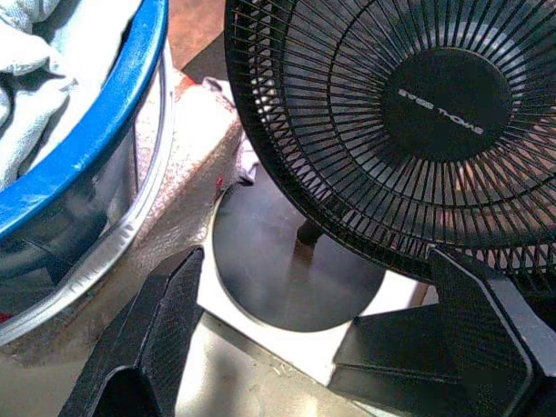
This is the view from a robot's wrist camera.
Q: Quick one: depth of point <354, 395>?
a: 279 millimeters
b: 545 millimeters
A: b
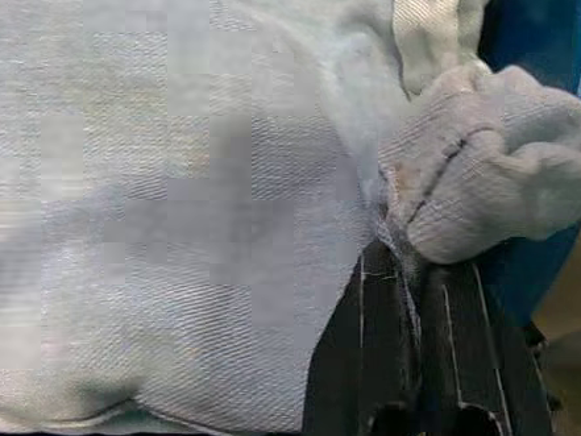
Q: Quick one: depth of point <177, 67>?
a: 57 millimeters
b: 262 millimeters
c: 122 millimeters
d: 26 millimeters
A: c
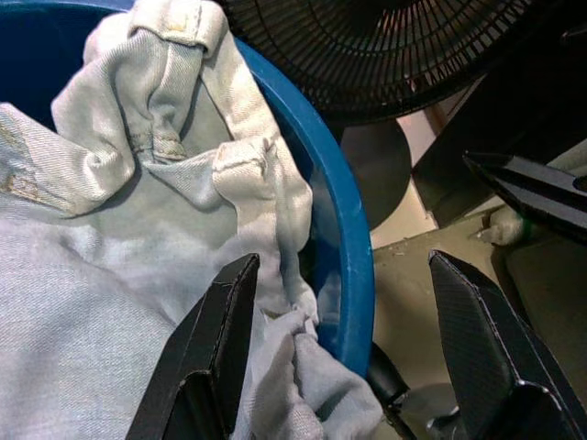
Q: Quick one: depth of point <502, 219>?
a: 762 millimeters
b: 405 millimeters
A: a
